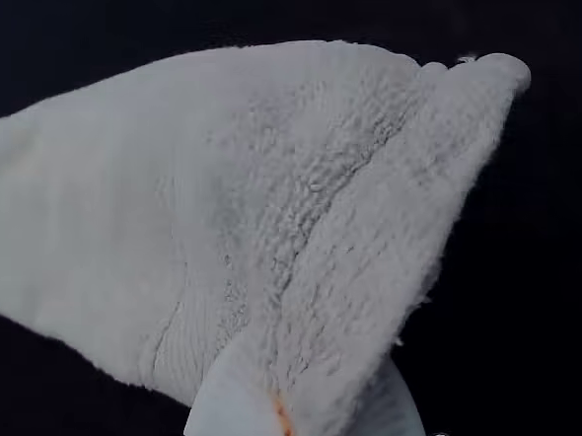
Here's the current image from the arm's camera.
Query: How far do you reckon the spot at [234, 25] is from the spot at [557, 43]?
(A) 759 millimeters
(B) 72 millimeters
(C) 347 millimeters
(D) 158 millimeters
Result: (D) 158 millimeters
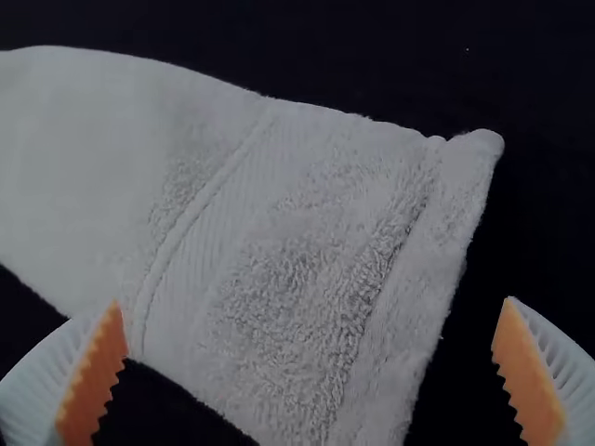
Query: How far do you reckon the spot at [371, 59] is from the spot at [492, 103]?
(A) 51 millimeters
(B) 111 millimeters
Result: (A) 51 millimeters
